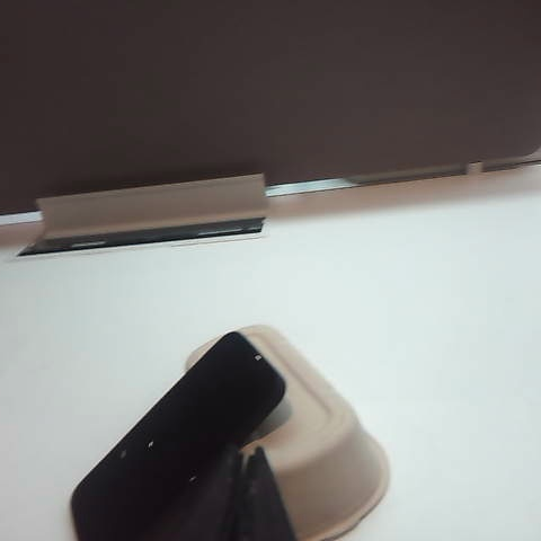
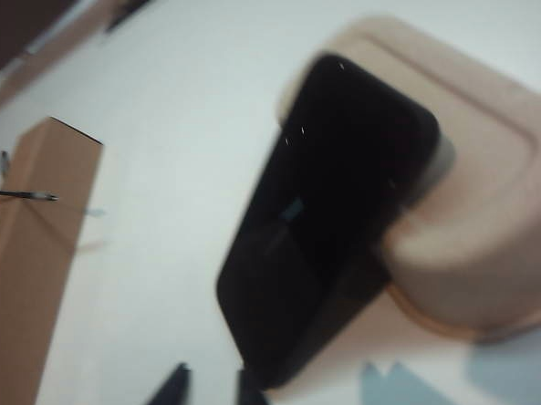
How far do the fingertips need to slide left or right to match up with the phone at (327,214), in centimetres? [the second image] right: 3.7 centimeters
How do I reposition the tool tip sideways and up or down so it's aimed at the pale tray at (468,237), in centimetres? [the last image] right: 8.2 centimeters / up: 0.0 centimeters
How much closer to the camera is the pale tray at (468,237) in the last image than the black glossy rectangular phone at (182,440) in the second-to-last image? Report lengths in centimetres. 17.3 centimeters
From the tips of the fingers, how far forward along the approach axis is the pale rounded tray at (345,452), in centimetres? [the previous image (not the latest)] approx. 14.7 centimeters
